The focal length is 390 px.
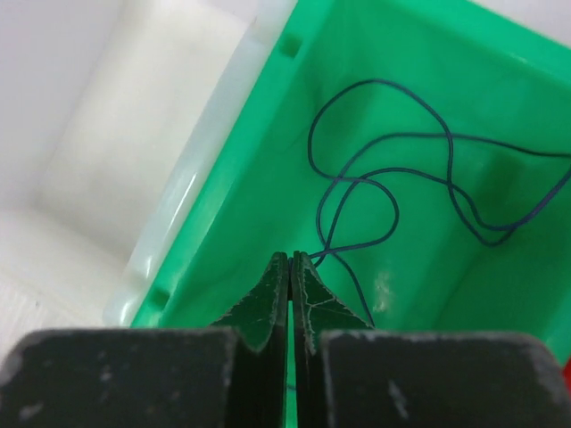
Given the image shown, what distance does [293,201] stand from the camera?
19.0 centimetres

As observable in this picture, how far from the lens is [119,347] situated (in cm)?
3.4

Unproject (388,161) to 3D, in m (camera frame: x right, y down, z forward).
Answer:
(0.050, -0.025, 0.187)

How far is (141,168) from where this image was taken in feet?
0.682

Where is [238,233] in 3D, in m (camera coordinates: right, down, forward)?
(-0.018, 0.007, 0.147)

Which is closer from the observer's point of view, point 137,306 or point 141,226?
point 137,306

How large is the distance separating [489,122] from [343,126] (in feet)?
0.211

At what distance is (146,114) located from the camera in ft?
0.677

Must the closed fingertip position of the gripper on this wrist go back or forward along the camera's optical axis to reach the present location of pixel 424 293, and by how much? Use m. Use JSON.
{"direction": "forward", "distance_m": 0.036}

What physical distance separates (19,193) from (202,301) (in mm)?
133

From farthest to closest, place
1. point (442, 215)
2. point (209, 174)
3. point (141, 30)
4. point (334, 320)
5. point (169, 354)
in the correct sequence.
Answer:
point (141, 30), point (442, 215), point (209, 174), point (334, 320), point (169, 354)

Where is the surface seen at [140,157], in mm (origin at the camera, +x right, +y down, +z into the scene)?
(-77, -30, 208)

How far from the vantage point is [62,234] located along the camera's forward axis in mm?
212

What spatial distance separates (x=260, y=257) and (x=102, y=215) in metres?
0.093

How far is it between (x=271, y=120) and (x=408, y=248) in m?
0.104

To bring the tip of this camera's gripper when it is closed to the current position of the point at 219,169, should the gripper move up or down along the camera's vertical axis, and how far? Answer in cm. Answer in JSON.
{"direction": "up", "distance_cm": 3.1}

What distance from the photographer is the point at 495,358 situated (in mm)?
32

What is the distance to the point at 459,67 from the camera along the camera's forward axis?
0.409 ft

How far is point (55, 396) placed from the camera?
1.23 inches

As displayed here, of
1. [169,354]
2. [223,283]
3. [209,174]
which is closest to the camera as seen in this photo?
[169,354]

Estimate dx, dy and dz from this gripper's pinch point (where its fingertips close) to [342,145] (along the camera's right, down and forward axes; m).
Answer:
(0.026, -0.051, 0.040)

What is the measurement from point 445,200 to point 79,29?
0.641 feet

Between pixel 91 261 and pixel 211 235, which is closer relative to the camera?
pixel 211 235

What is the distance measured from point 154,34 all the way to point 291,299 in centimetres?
17.0

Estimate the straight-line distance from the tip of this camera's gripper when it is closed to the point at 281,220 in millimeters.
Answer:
41

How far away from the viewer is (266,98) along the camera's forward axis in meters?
0.119

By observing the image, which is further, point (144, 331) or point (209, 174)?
point (209, 174)
